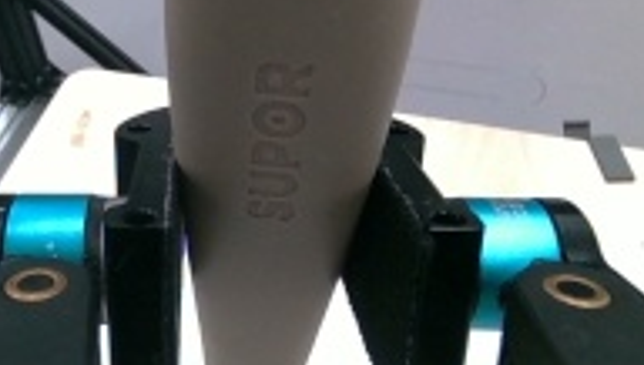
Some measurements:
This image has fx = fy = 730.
Work out how far point (377,98) is from the camera's viewpoint. Answer in cm. Leave out the unit.
Answer: 8.6
Work out how far point (558,299) is from the camera's viewpoint. Answer in cm. Leave out the unit.
Answer: 7.6
Work out how far point (166,232) is from the camera's viewpoint. Answer in cm. Leave out the unit.
Answer: 8.0
Work out how far point (139,105) is from the camera's viewpoint. Answer in cm. Leave out the unit.
Answer: 62.0
